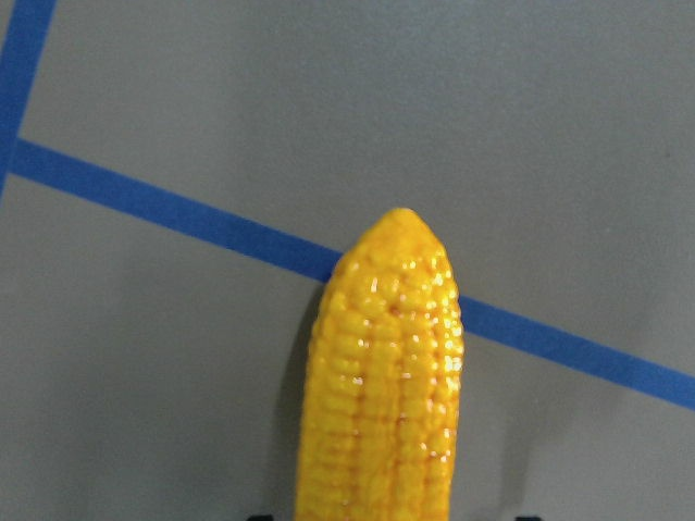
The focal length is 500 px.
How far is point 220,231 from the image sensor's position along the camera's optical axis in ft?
0.46

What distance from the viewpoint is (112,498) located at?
0.15 meters

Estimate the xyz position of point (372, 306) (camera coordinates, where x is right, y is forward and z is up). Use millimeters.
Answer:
(6, 113, -10)

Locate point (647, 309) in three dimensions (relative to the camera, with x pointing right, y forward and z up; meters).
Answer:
(0.090, 0.149, -0.015)

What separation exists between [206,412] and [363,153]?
0.09 m

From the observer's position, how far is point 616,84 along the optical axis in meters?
0.14

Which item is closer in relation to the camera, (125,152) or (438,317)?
(438,317)

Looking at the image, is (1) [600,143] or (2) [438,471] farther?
(1) [600,143]

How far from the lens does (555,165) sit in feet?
0.46

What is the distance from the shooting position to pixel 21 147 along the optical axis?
0.445 feet

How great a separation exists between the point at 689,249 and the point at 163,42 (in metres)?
0.16

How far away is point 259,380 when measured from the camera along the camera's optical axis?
148mm

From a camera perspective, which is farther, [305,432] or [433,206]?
[433,206]

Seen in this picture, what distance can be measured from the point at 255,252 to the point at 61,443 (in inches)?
3.24

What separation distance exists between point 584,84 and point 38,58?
147 millimetres

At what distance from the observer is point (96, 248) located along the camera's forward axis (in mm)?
141

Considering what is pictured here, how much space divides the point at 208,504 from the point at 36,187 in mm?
105

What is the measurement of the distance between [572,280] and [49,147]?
152 millimetres

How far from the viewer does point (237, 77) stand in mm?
135

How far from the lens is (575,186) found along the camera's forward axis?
0.14m

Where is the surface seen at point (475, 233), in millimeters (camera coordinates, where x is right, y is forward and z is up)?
(37, 144, 8)
